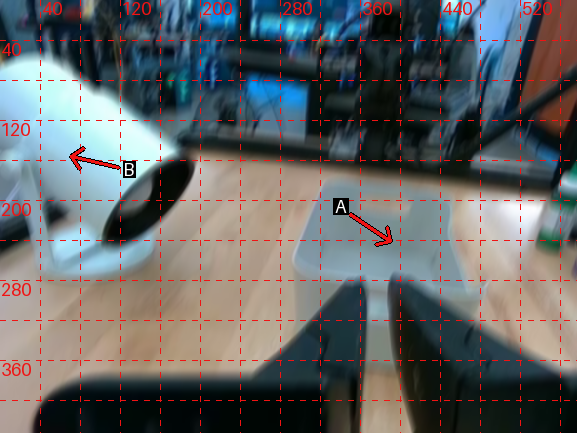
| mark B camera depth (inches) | 12 |
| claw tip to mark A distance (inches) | 14 |
